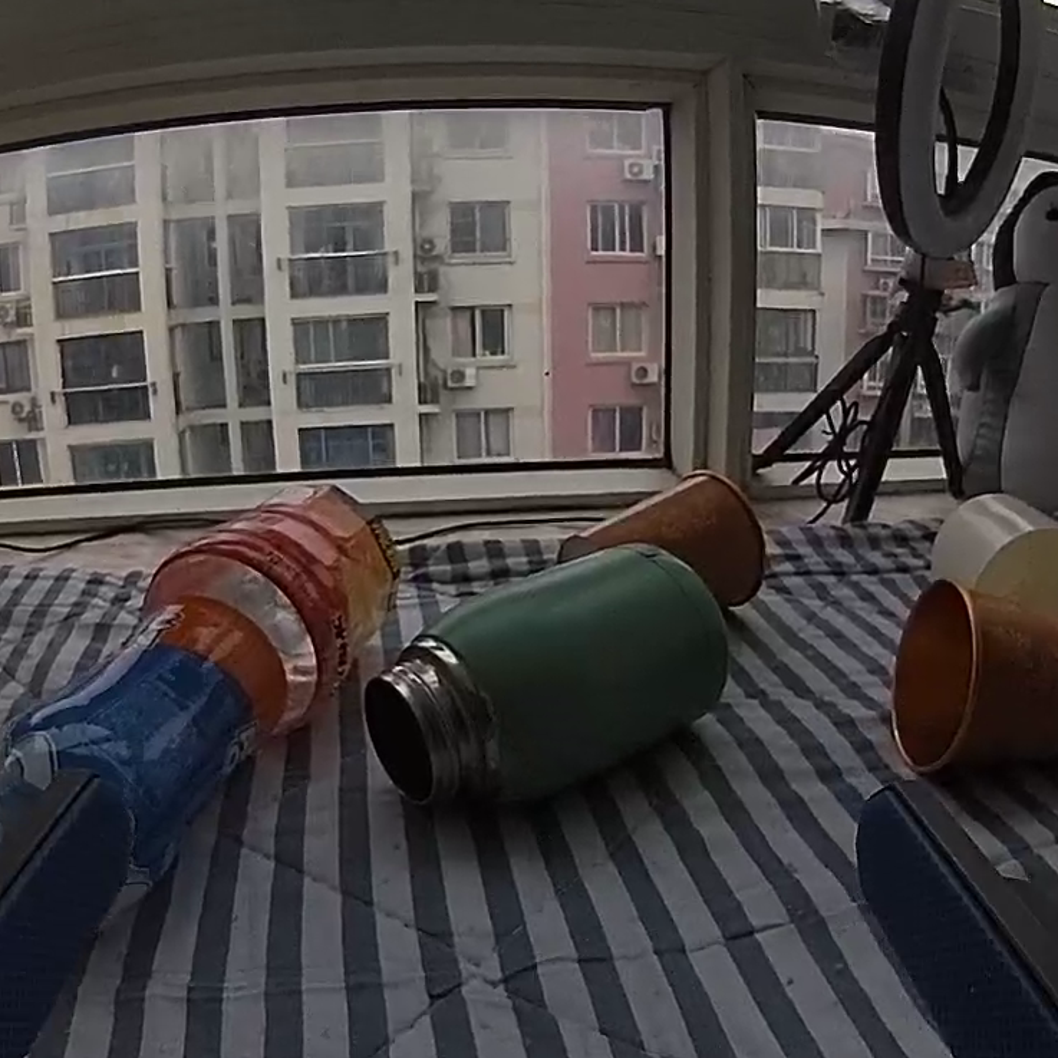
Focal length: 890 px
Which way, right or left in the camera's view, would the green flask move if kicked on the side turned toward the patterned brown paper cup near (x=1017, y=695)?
left
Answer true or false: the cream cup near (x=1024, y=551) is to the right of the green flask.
true
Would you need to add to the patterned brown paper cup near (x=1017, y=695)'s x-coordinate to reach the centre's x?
no
